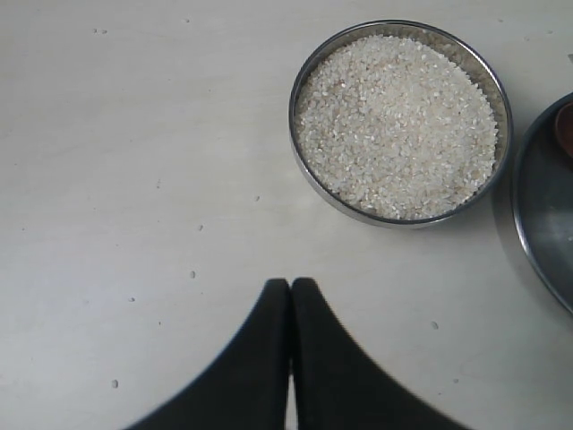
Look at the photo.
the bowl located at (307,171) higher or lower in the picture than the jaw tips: Higher.
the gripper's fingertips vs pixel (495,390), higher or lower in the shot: Higher.
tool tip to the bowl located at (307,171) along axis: 147 mm.
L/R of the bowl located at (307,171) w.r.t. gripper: Right.
